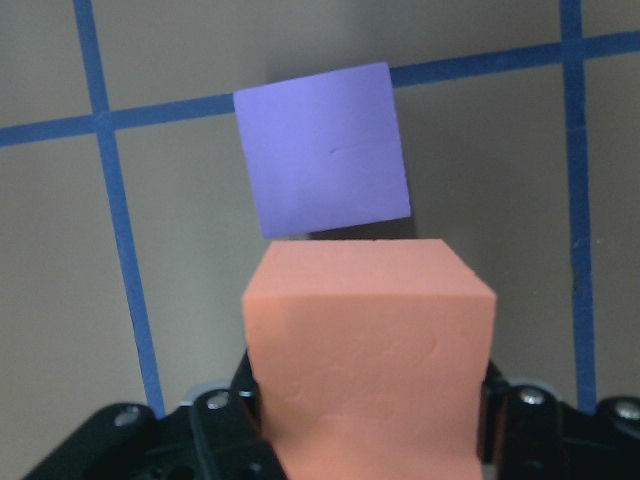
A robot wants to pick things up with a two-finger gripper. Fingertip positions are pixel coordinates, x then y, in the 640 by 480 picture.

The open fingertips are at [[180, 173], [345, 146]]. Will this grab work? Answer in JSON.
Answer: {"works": false, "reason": "finger_hits_object"}

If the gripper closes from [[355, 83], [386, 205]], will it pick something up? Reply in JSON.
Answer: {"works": false, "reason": "too_narrow"}

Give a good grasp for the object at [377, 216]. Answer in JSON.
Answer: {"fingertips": [[238, 171], [421, 137]]}

